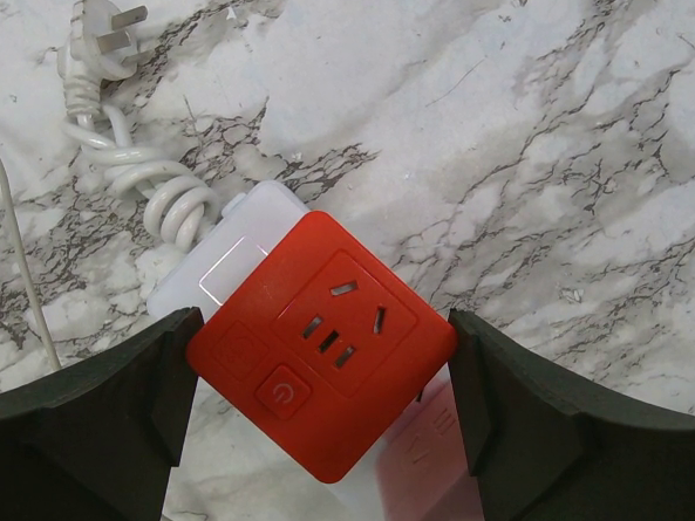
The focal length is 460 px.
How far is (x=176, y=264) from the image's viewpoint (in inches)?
8.66

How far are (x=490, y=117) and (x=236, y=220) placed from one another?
13.0 cm

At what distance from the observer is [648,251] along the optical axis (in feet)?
0.726

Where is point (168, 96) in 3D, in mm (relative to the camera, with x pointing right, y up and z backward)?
(-86, 79, -219)

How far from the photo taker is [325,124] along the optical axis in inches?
8.66

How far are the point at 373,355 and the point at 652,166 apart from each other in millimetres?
182

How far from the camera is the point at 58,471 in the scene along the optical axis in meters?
0.072

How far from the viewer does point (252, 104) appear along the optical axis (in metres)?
0.220

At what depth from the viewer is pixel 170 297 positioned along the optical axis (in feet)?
0.609

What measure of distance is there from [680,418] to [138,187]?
218 millimetres

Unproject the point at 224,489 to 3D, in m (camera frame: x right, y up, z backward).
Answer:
(-0.060, -0.112, -0.221)

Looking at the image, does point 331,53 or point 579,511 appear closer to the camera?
point 579,511

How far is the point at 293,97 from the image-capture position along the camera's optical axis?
0.721ft

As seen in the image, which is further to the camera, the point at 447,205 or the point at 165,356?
the point at 447,205

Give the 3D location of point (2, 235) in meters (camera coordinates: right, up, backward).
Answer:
(-0.167, 0.012, -0.219)

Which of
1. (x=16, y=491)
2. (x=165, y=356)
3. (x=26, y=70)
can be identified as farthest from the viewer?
(x=26, y=70)

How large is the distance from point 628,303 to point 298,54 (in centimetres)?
20.0

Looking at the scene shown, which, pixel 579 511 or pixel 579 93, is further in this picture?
pixel 579 93

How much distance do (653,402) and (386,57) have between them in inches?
8.34

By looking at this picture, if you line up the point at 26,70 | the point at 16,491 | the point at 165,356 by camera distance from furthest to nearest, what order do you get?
the point at 26,70 > the point at 165,356 > the point at 16,491

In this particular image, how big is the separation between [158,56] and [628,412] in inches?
9.22

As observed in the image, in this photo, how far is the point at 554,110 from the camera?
0.724 ft

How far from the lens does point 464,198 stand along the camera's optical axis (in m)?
0.221
